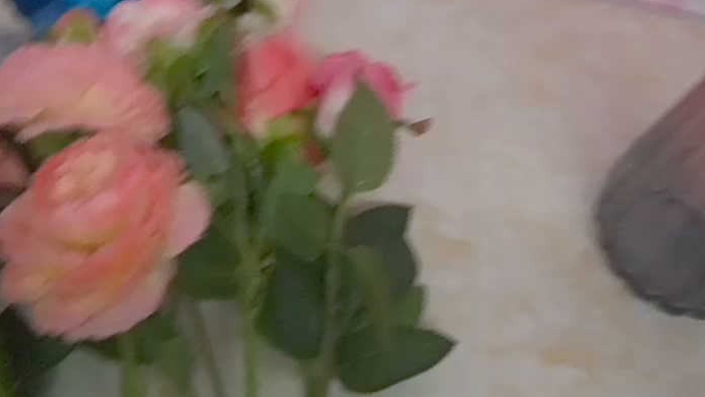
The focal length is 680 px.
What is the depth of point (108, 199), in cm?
25.0
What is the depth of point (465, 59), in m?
0.48
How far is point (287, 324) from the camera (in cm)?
31.7
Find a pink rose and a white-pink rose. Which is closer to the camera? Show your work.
Pink rose: pixel (87, 237), depth ≈ 24.6 cm
White-pink rose: pixel (352, 68), depth ≈ 36.3 cm
Compare the depths: 24.6 < 36.3
Answer: pink rose
